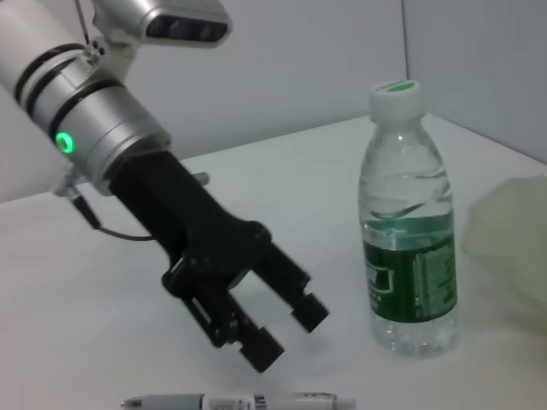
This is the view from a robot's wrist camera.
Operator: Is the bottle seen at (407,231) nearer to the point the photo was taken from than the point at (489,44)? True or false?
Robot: true
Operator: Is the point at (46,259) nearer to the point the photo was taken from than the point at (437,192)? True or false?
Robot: false
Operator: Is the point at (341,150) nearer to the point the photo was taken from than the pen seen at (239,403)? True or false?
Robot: false
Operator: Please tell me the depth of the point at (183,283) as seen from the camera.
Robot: 39.6 cm
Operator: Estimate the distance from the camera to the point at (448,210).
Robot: 42.9 cm
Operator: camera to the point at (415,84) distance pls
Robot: 40.9 cm
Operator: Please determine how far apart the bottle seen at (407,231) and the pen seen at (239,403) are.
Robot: 14.8 cm
